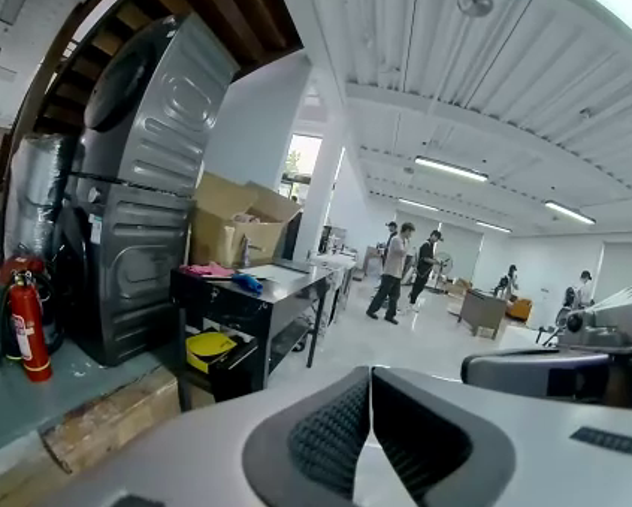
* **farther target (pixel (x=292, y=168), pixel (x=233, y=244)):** pixel (x=292, y=168)
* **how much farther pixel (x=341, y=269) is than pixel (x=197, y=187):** 95 centimeters
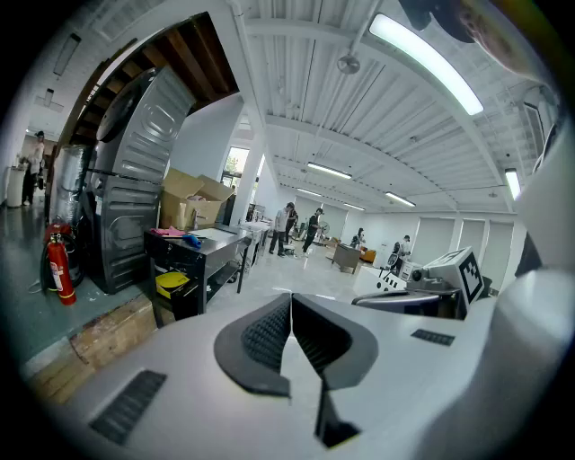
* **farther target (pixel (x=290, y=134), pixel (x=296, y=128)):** pixel (x=290, y=134)
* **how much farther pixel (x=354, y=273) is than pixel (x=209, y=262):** 307 centimeters
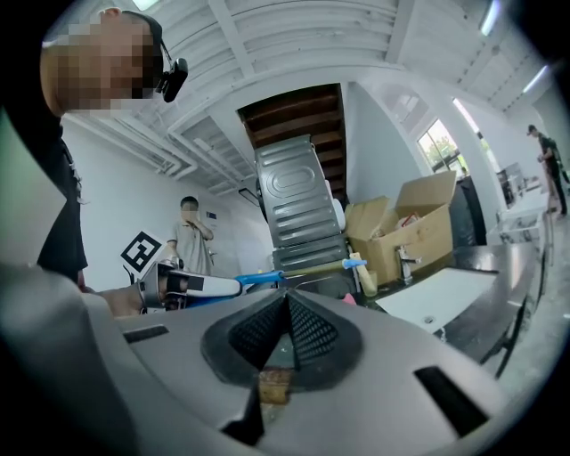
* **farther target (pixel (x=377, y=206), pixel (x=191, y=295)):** pixel (x=377, y=206)
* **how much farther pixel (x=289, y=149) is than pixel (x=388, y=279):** 41 centimeters
